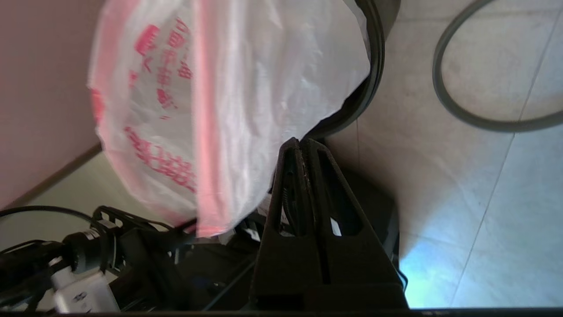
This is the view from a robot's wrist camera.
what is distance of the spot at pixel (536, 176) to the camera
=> 561 mm.
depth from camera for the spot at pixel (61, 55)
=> 680 mm.
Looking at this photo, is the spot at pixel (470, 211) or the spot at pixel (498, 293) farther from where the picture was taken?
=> The spot at pixel (498, 293).
